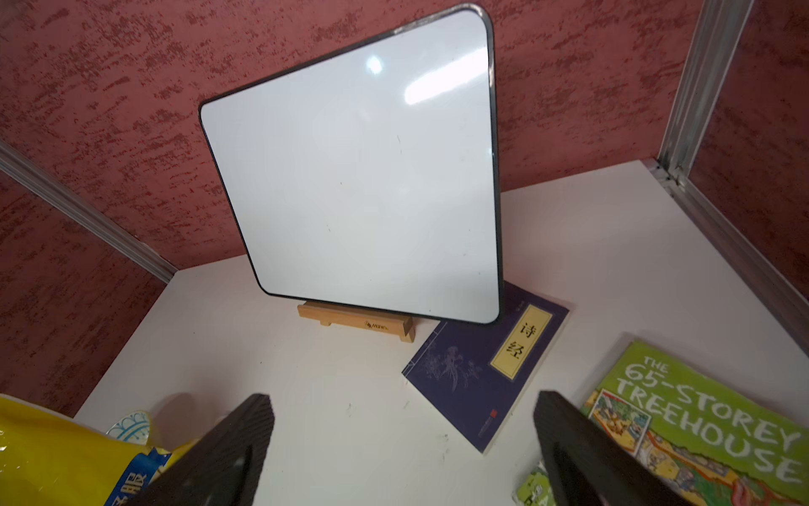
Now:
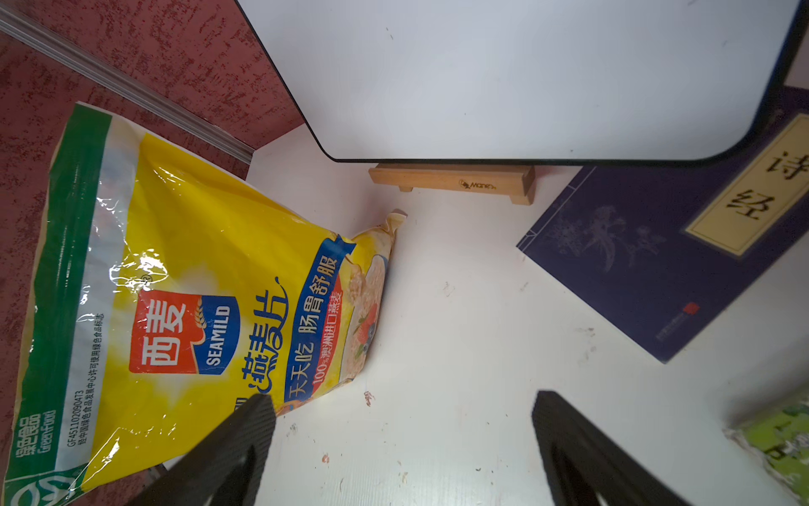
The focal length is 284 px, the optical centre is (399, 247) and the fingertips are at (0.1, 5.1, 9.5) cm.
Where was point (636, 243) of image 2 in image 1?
[468, 371]
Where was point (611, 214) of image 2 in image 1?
[456, 352]
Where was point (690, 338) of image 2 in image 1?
[494, 433]
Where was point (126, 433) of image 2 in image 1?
out of view
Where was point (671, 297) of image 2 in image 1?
[484, 406]
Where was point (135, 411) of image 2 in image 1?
out of view
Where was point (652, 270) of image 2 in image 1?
[476, 389]
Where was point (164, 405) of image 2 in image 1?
out of view
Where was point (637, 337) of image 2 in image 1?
[468, 436]
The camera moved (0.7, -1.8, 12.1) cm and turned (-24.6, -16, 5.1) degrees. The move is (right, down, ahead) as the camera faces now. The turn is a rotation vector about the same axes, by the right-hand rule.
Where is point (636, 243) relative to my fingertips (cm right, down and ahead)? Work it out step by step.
Match in image 1: (468, 371)
Lens distortion: small
Without the rotation = (468, 371) rotated by (24.6, 16, -5.1) degrees = (557, 237)
Parallax in x = 557 - 636 = -79 px
Pixels from centre = 557 - 399 = 158 px
Depth = (focal length * move right - pixels from centre * move ahead) / parallax = (284 * 0.7 - 158 * 12.1) / (-79) = (198.8 - 1911.8) / (-79) = -1713 / (-79) = 21.7 cm
Right of the camera = (x - centre x) * depth / focal length = (636 - 399) * 21.7 / 284 = 18.1 cm
Down from the camera = (y - centre y) * depth / focal length = (243 - 247) * 21.7 / 284 = -0.3 cm
From the fingertips = (right, down, depth) - fingertips = (18.1, -0.3, 21.7) - (0.1, 5.1, 9.5) = (18.0, -5.4, 12.2) cm
Would closing now pinch that exact spot? no
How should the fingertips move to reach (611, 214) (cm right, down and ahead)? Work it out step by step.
Match in image 1: (456, 352)
Lens distortion: small
Without the rotation = (456, 352) rotated by (24.6, 16, -5.1) degrees = (545, 220)
Parallax in x = 545 - 611 = -66 px
Pixels from centre = 545 - 399 = 146 px
Depth = (focal length * move right - pixels from centre * move ahead) / parallax = (284 * 0.7 - 146 * 12.1) / (-66) = (198.8 - 1766.6) / (-66) = -1567.8 / (-66) = 23.8 cm
Right of the camera ~ 17.8 cm
Down from the camera ~ -2.6 cm
From the fingertips = (right, down, depth) - fingertips = (17.8, -2.6, 23.8) - (0.1, 5.1, 9.5) = (17.7, -7.7, 14.3) cm
Would closing now pinch that exact spot? no
